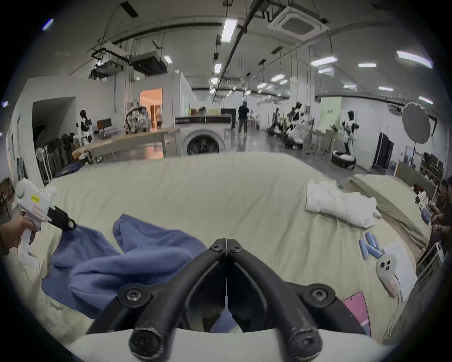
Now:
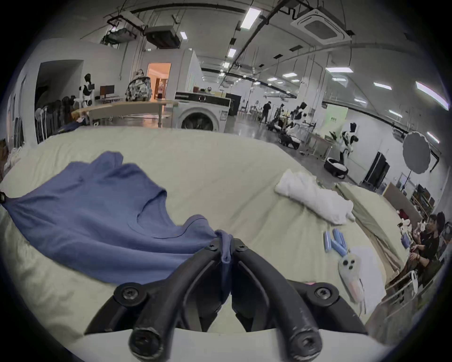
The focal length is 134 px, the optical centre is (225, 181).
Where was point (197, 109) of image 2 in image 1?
[200, 131]
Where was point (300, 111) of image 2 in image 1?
[297, 111]
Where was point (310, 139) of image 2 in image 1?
[312, 136]
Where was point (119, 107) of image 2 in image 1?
[120, 142]
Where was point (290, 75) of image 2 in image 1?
[278, 78]
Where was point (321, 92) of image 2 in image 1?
[312, 87]
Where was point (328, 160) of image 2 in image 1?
[334, 153]
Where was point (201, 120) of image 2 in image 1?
[205, 140]
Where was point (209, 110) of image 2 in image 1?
[212, 131]
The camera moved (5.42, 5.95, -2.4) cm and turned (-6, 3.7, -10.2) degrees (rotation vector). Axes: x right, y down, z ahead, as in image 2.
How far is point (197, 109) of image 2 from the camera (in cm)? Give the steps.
Match in image 1: (200, 131)
Lens distortion: too large to triangulate
Depth: about 122.9 cm
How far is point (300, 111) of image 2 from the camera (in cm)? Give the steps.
Match in image 1: (297, 111)
Lens distortion: too large to triangulate
Depth: about 334.2 cm
